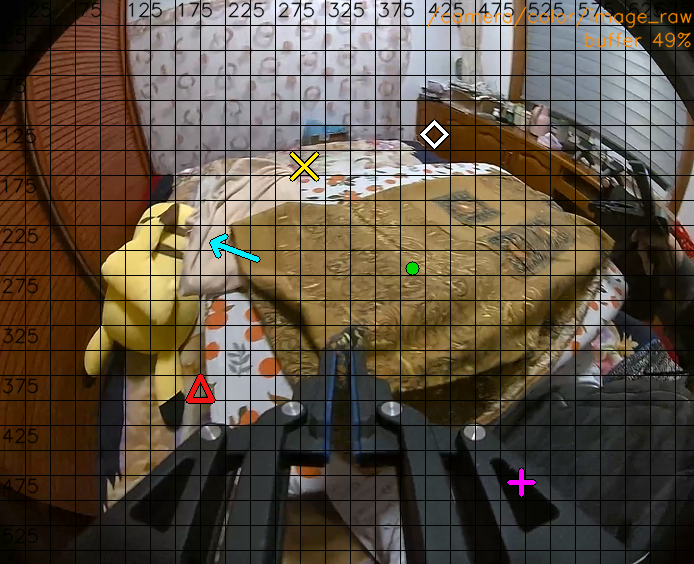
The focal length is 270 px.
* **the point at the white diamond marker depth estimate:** 194.9 centimeters.
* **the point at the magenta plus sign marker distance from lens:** 4.2 centimeters.
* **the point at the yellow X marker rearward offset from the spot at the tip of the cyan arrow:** 91.4 centimeters.
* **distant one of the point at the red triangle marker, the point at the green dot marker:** The point at the red triangle marker.
